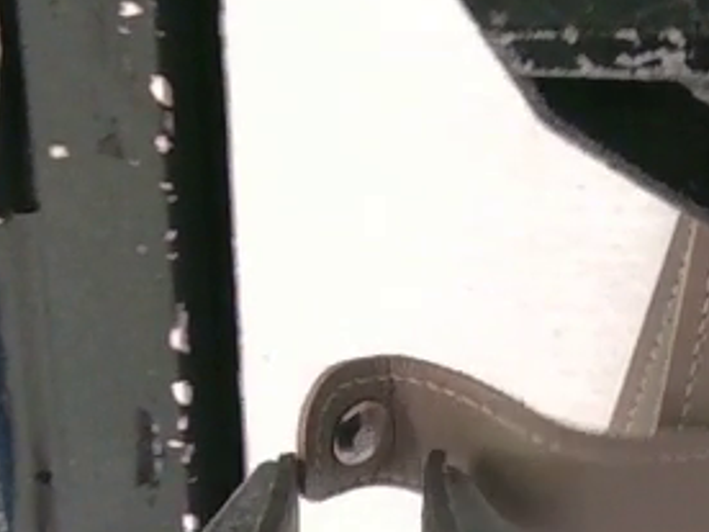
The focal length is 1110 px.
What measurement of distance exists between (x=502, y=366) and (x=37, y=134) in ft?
0.397

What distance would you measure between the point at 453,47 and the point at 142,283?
91 mm

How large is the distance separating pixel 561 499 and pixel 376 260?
8.5 centimetres

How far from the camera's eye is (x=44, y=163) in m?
0.259

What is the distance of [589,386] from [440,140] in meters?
0.054

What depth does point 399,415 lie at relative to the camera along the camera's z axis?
145mm

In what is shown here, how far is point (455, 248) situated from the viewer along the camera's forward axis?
212 millimetres

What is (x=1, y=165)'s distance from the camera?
26.3cm

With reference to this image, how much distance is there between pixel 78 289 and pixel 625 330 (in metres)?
0.129

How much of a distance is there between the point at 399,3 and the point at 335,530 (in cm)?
11.1

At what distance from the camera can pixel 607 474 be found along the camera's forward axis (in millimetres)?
146

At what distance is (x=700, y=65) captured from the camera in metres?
0.085

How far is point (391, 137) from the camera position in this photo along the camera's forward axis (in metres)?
0.214

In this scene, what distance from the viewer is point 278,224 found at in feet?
0.759

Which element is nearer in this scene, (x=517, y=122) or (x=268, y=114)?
(x=517, y=122)

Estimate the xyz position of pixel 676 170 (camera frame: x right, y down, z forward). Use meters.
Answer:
(0.034, -0.010, 0.116)

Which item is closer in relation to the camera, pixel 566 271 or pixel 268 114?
pixel 566 271

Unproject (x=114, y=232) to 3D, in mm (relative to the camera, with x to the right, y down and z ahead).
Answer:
(-54, -7, 252)

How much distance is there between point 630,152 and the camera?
113mm

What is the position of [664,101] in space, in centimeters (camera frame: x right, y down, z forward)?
(3.1, -1.6, 11.4)
